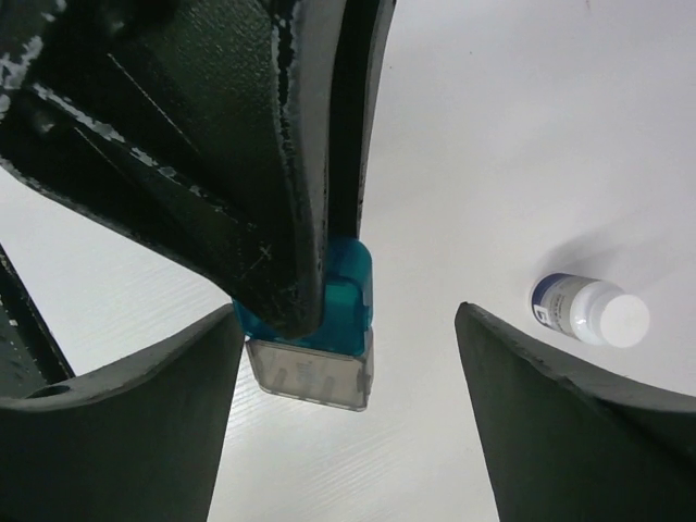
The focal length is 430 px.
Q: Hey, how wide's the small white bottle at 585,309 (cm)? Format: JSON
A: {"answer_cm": 4.6}
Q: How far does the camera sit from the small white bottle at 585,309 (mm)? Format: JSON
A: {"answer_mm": 309}
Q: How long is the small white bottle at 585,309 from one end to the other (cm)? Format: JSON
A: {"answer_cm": 9.0}
